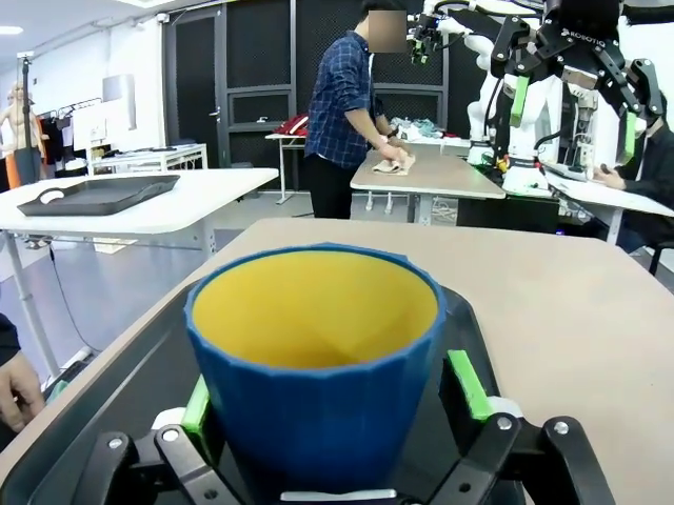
[INFO] which nearer the surface at (558, 437) vs the surface at (601, 233): surface at (558, 437)
[INFO] Euclidean the surface at (656, 257)–the wall at (315, 389) (centimetres): 281.9
